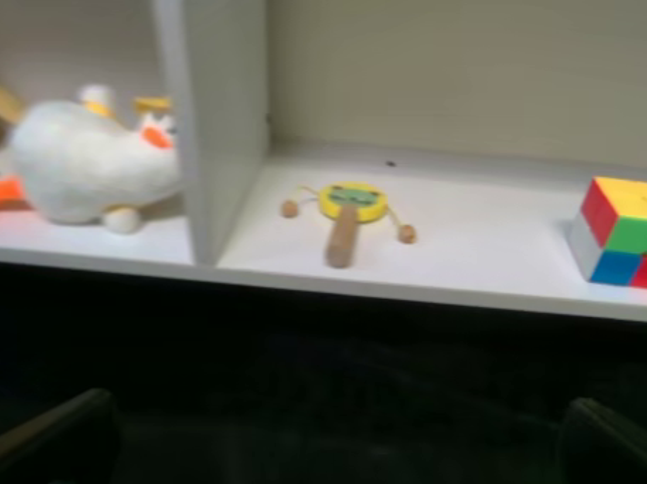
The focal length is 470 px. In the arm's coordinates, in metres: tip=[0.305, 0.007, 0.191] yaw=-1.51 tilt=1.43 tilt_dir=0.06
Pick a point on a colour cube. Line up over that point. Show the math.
Colour cube: pixel (640, 228)
Where the gripper would land: below the picture
Offset right in the picture ≈ 0.169 m
Offset up in the picture ≈ 0.163 m
Picture right, in the arm's axes = (cos(yaw), sin(yaw)) = (cos(-1.51), sin(-1.51)) = (0.061, -0.998)
Picture up, in the arm's axes = (-sin(yaw), cos(yaw)) = (0.998, 0.061)
Move = offset right · picture right + offset up · picture up = 0.169 · (0.061, -0.998) + 0.163 · (0.998, 0.061) = (0.173, -0.159) m
Goal = tip + move = (0.305, 0.007) + (0.173, -0.159) = (0.478, -0.152) m
Distance to move = √(0.173² + (-0.159)²) = 0.235 m
Already lined up (within 0.02 m)? 0.235 ≥ 0.02, so no
